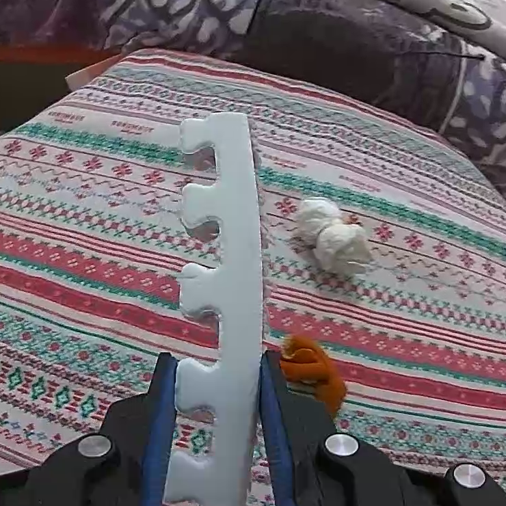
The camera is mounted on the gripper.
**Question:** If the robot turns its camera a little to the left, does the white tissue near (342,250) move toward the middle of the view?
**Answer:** no

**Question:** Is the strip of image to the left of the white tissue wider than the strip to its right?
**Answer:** yes

